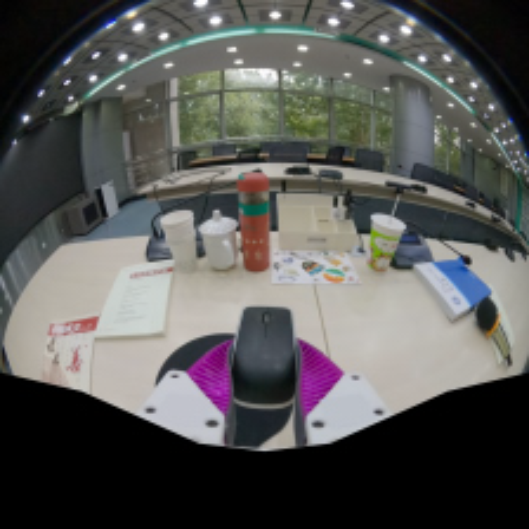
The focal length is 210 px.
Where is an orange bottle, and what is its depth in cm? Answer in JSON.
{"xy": [253, 187], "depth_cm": 38.7}
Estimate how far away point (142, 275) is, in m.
0.478
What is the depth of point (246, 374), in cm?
11.4
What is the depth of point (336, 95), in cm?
353.6
